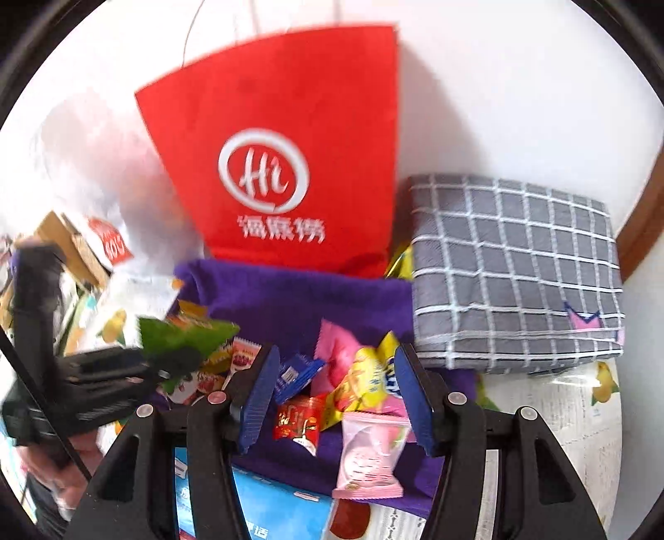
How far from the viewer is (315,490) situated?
15.0 cm

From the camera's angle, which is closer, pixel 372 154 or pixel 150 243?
pixel 372 154

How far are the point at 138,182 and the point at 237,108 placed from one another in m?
0.18

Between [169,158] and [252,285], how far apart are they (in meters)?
0.18

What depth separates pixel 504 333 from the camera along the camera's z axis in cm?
20.0

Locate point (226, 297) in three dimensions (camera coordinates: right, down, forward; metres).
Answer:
(-0.141, 0.019, 0.306)

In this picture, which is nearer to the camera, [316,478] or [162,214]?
[316,478]

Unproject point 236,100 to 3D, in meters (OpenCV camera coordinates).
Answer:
(-0.073, -0.133, 0.142)

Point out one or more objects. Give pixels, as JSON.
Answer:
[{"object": "light blue box", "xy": [266, 511]}]

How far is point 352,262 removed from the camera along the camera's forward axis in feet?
0.89

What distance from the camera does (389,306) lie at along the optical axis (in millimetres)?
264

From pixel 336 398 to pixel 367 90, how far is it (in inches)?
9.04

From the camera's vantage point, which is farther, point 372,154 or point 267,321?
point 267,321

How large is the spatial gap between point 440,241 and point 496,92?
0.19m

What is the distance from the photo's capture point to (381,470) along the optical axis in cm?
14.8

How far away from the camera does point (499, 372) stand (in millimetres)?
219

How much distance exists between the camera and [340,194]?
20.4 cm

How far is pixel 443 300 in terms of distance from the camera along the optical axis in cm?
22.0
